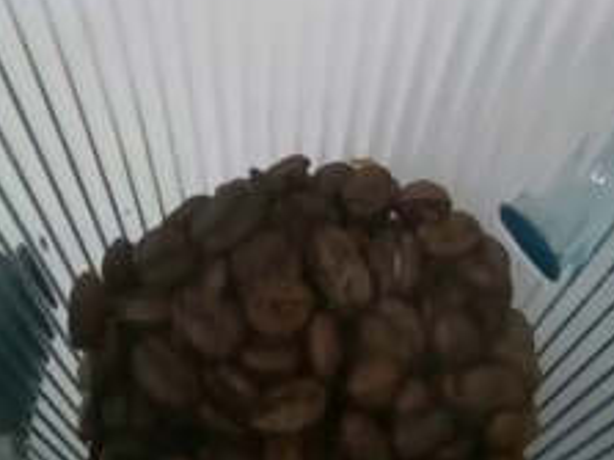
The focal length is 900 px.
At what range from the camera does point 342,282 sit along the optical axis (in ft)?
0.379

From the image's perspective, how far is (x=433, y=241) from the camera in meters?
0.122

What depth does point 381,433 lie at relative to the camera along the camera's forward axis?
0.359ft

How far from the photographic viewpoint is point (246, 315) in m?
0.112

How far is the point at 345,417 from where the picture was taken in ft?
0.358
